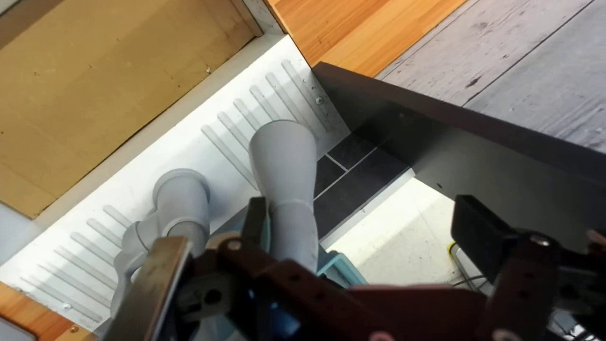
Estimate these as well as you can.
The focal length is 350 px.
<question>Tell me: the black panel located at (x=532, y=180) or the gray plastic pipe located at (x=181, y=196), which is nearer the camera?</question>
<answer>The black panel.</answer>
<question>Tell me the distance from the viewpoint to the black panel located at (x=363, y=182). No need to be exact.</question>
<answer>About 287 millimetres.</answer>
